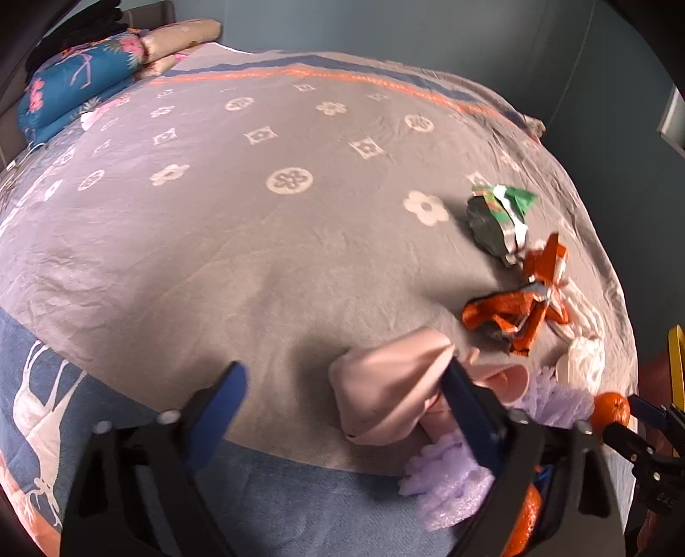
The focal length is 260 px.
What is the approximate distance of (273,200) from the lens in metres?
0.218

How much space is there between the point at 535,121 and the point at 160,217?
3.148 ft

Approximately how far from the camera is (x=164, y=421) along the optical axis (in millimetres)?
64

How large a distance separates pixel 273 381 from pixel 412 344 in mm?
78

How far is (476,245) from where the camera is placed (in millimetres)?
221

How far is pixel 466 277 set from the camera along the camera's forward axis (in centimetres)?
19.7

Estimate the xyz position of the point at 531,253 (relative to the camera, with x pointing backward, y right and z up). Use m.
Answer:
(-0.190, 0.170, 0.034)

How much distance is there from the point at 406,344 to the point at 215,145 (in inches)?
12.28

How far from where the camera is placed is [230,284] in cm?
16.7

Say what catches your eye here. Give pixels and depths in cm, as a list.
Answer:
- pale pink rag (385, 394): 10.1 cm

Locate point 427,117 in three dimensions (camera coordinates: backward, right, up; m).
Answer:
(-0.340, 0.136, 0.278)

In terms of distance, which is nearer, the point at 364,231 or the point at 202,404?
the point at 202,404

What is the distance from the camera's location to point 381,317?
16.7 centimetres

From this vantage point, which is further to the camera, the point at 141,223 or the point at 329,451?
the point at 141,223

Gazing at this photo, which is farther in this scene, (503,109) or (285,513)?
(503,109)

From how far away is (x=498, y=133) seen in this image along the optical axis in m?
0.376

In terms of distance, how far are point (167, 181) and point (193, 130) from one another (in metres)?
0.124

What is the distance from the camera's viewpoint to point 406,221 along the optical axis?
22.2cm
